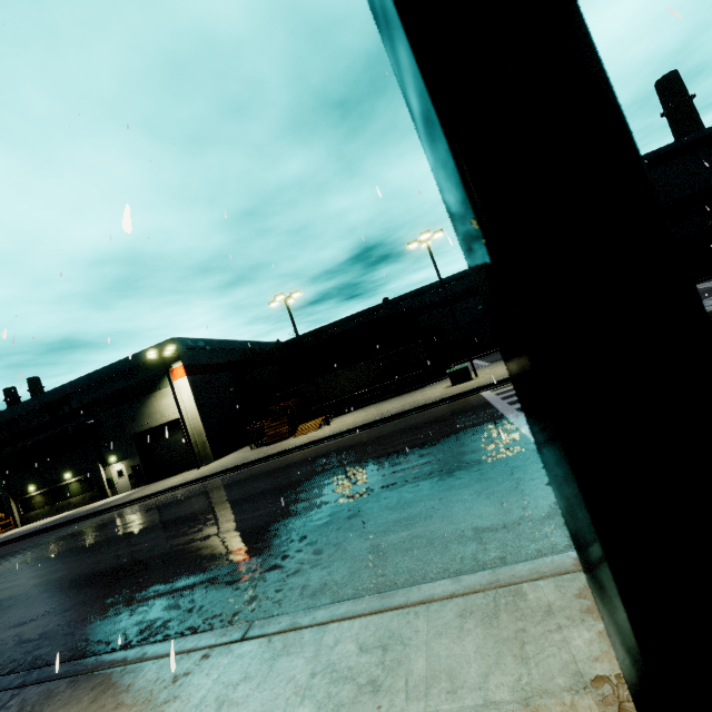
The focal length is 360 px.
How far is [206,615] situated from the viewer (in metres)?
6.09

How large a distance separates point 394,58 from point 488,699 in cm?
399

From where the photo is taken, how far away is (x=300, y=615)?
466cm

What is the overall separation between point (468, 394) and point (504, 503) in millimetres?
13076

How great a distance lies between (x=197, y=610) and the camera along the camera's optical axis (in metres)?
6.39

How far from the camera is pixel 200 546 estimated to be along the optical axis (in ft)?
32.3

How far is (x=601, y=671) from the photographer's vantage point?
2.70 m

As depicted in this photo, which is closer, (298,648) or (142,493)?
(298,648)

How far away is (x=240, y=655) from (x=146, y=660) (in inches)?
67.0

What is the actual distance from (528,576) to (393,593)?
1.62 metres

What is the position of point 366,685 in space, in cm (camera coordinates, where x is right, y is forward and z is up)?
(10, 330, -306)

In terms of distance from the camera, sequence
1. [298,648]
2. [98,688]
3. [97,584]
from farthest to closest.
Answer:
[97,584] → [98,688] → [298,648]

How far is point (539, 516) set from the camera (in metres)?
5.52

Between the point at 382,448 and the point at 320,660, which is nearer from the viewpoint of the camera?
the point at 320,660

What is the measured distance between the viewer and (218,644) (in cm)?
468

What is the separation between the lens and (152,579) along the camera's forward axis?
8.70 metres

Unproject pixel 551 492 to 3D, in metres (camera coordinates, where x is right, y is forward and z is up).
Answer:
(3.35, 6.11, -2.34)

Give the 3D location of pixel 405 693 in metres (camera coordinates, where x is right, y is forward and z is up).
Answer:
(0.43, 3.09, -2.93)

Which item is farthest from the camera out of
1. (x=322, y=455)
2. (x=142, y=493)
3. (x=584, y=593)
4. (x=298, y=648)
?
(x=142, y=493)

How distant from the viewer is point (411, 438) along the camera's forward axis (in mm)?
13773

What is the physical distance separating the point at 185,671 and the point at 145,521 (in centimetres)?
1446

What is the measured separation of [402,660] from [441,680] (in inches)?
18.6

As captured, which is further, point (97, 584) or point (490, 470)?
point (97, 584)
